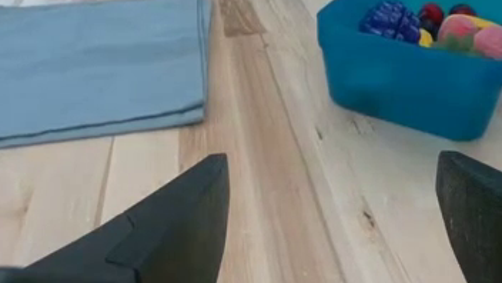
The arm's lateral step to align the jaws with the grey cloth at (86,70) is 0.18 m left.
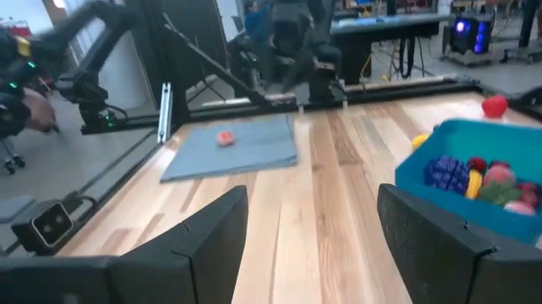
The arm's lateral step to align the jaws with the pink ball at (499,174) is 0.24 m right.
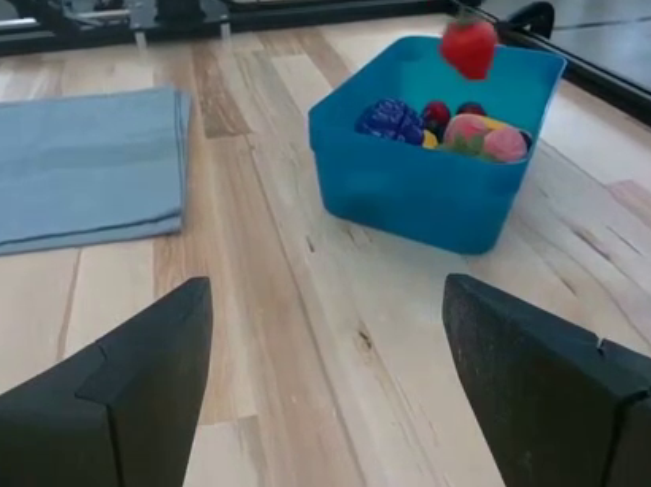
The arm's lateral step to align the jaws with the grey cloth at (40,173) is 0.19 m left.
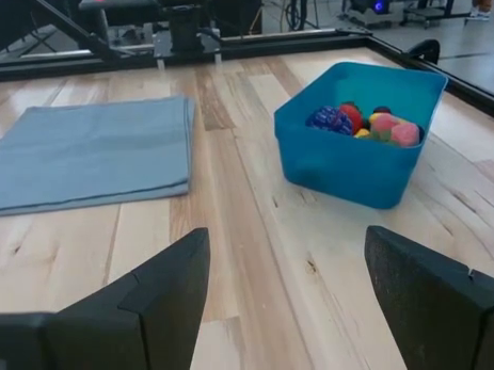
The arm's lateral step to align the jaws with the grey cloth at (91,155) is 0.19 m left.
